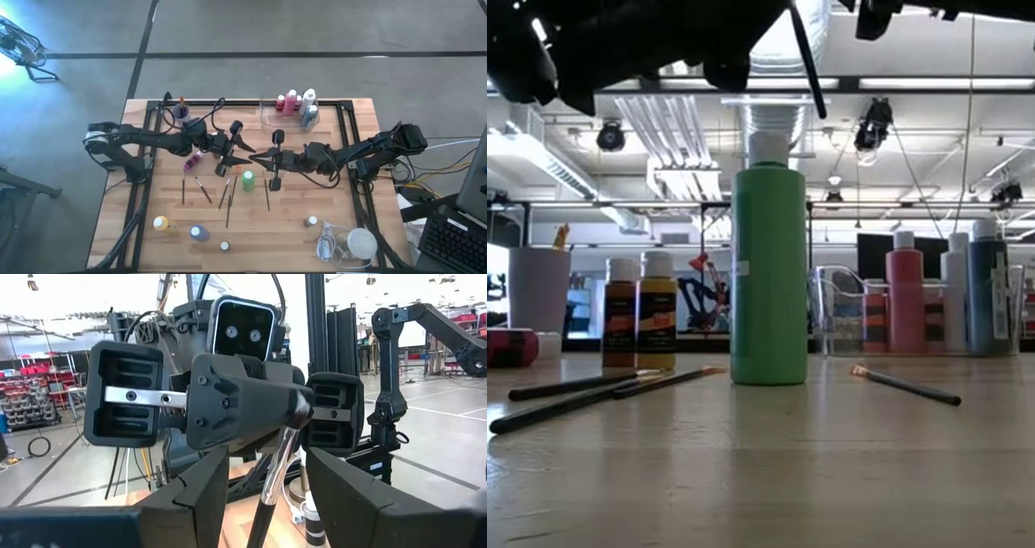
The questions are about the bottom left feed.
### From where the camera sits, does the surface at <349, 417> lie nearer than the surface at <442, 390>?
Yes.

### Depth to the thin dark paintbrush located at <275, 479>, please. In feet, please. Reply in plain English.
The thin dark paintbrush located at <275, 479> appears at a camera distance of 0.4 feet.

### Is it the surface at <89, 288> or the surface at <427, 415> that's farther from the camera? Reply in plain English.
Measured from the camera, the farther of the surface at <89, 288> and the surface at <427, 415> is the surface at <89, 288>.

